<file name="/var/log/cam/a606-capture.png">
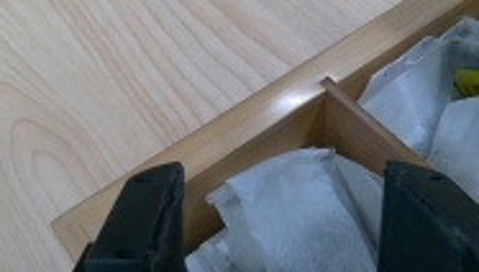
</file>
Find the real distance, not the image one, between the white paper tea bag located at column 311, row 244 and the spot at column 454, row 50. 7.6 cm
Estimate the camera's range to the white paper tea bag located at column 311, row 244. 14.0 cm
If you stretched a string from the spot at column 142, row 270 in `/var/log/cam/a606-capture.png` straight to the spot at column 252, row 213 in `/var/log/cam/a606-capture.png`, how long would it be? 7.1 cm
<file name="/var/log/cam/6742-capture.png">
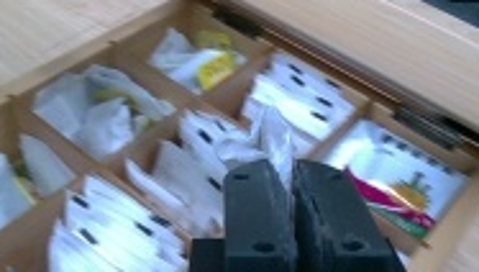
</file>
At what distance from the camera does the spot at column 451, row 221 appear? 25.9 cm
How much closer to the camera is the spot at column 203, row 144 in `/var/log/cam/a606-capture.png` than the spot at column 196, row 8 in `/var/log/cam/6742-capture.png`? 22.9 cm
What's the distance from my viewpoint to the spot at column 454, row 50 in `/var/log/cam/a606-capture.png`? 16.9 cm
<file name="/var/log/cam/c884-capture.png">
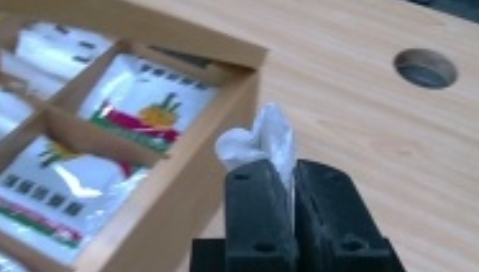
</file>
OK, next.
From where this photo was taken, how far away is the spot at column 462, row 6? 174.4 cm
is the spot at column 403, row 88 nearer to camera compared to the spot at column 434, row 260 no
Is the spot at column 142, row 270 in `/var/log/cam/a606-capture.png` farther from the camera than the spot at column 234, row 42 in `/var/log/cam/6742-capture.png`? no
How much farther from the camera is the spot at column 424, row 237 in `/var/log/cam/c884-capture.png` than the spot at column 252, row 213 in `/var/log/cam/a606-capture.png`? 18.5 cm
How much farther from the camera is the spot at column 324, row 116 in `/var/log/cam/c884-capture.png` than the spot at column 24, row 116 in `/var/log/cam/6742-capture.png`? 10.2 cm
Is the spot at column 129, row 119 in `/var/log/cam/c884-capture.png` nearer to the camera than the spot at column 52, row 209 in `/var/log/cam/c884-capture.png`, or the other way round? the spot at column 52, row 209 in `/var/log/cam/c884-capture.png`
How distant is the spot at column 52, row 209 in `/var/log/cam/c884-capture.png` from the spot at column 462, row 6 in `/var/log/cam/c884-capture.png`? 174.2 cm
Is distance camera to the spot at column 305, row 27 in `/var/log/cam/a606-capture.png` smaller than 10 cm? no
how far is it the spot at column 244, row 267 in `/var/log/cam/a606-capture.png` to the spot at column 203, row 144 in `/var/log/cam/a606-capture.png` 3.3 cm
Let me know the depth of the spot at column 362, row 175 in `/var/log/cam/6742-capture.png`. 28.7 cm
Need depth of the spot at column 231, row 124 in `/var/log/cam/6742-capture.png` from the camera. 29.0 cm
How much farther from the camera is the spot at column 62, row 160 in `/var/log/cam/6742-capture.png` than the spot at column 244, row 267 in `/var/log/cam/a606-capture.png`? 13.6 cm
